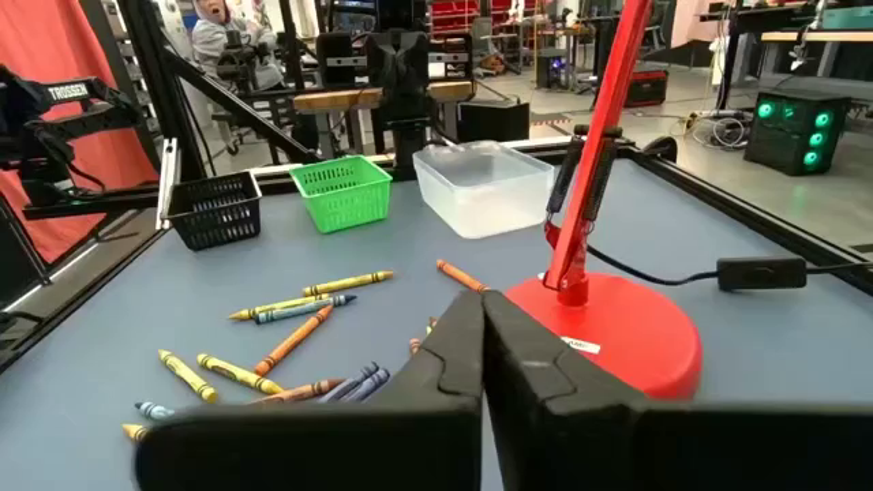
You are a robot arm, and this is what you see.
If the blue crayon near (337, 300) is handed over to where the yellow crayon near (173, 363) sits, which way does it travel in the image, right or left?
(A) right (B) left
(B)
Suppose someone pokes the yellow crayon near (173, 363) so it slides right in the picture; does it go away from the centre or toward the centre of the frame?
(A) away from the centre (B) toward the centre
(B)
